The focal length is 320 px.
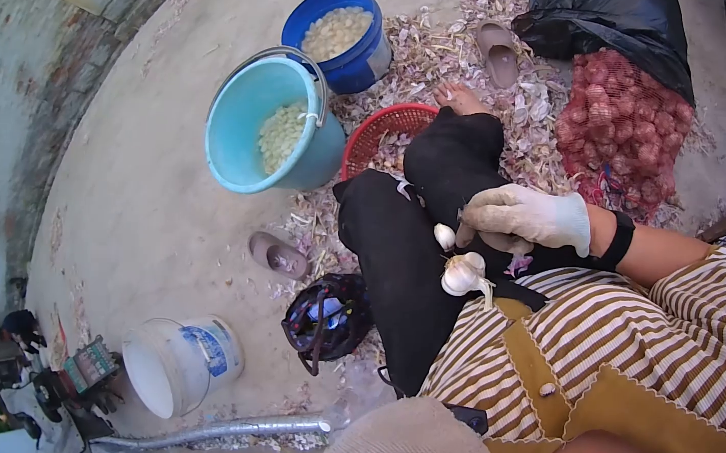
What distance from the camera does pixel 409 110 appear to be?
756 mm

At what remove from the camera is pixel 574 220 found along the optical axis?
0.819 ft

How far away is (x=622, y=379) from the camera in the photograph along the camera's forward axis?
5.13 inches

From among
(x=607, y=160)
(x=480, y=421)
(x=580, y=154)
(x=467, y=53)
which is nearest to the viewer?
(x=480, y=421)

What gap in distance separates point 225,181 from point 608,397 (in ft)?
2.477

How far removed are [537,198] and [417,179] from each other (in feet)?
0.665

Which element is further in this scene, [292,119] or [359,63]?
[292,119]

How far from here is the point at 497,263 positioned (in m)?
0.375

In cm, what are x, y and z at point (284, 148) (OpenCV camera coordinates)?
(-23.0, -22.1, 86.7)

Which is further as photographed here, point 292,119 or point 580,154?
point 292,119

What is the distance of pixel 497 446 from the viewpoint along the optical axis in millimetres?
162

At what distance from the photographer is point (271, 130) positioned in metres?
0.870

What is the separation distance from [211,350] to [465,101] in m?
1.053

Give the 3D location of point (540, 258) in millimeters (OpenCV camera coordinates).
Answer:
(209, 40, 330)

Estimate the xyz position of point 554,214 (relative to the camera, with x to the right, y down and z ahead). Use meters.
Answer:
(0.179, -0.010, 0.256)

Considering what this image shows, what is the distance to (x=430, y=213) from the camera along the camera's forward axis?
17.25 inches

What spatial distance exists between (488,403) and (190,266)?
3.904ft

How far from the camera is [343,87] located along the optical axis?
0.811 m

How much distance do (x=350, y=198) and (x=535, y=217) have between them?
26.5 centimetres

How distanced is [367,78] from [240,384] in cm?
113.7

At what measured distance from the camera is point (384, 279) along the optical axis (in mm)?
407

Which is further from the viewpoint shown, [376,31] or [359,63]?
[359,63]

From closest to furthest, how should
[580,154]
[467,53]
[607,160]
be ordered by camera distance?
[607,160] < [580,154] < [467,53]
